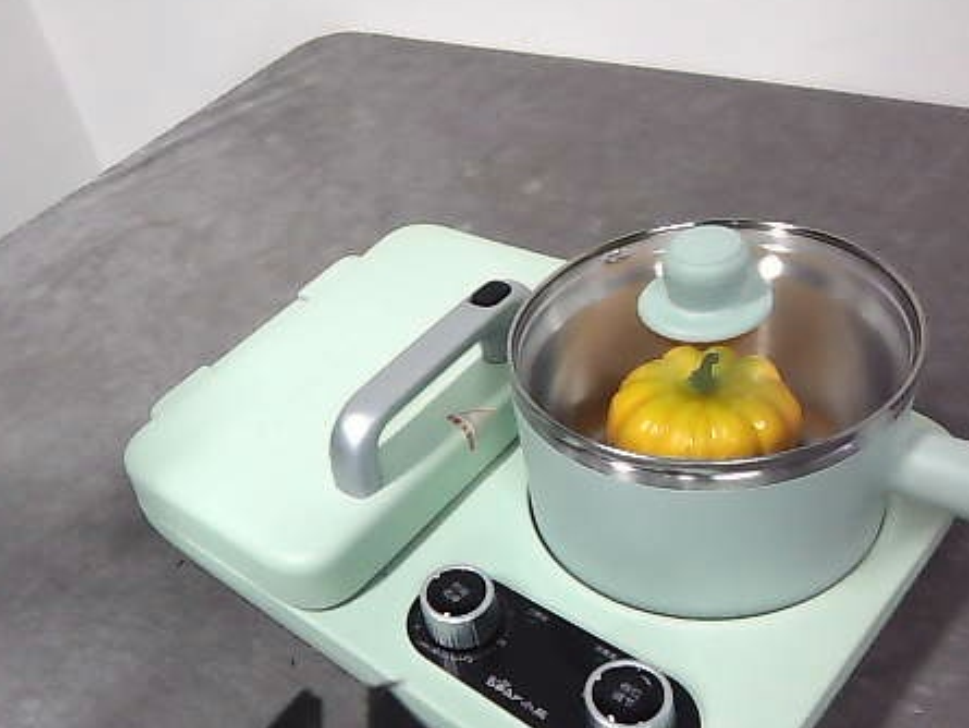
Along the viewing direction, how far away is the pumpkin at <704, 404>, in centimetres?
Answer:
Close to 42.7 cm.
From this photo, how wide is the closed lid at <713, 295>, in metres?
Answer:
Close to 0.098 m.
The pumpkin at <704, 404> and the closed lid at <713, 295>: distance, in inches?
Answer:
Around 2.8 in, point to point.
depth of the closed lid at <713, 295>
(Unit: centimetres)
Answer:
Roughly 36.9 cm.
